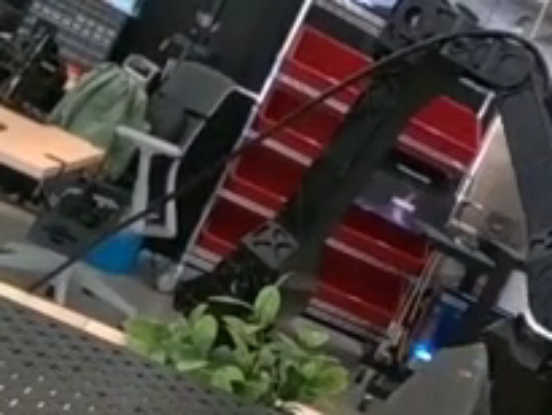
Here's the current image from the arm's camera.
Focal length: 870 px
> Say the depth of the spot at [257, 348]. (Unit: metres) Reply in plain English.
Looks like 0.55m.
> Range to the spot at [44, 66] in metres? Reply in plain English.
It's about 2.73m away.
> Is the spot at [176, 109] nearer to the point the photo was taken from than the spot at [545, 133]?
no
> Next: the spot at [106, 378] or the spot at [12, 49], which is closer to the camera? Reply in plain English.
the spot at [106, 378]
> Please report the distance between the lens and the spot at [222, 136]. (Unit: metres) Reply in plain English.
The depth is 3.99m.
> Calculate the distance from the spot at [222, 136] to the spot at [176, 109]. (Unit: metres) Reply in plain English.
Straight line: 0.28m.
